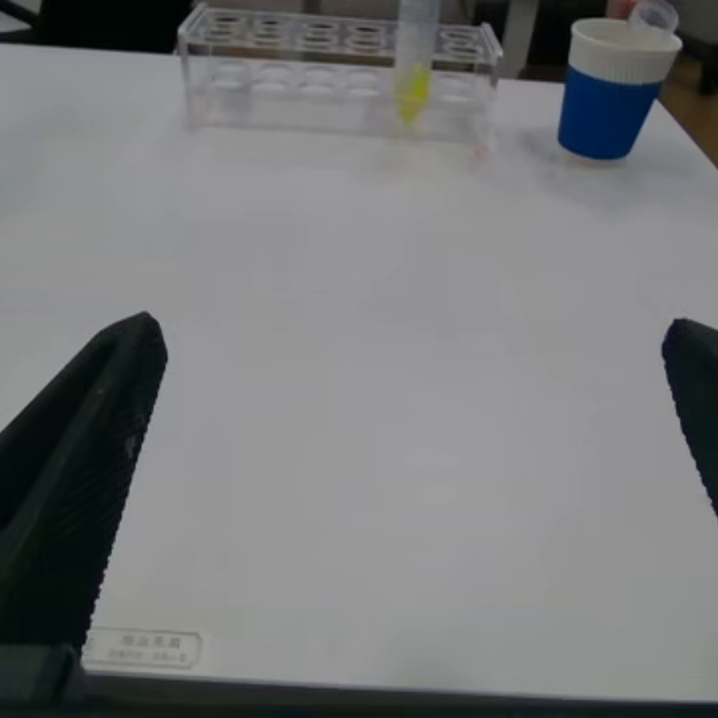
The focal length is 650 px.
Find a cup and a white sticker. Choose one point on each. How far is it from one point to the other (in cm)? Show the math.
Cup: at (621, 52), depth: about 45.1 cm
White sticker: at (164, 649), depth: about 21.8 cm
Difference across the image: about 40.1 cm
Depth difference = 45.1 - 21.8 = 23.3 cm
Total distance = sqrt(difference across the image^2 + depth difference^2) = sqrt(40.1^2 + 23.3^2) = 46.4 cm
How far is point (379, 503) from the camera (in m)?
0.268
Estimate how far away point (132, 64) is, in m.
0.602
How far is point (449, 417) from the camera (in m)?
0.306
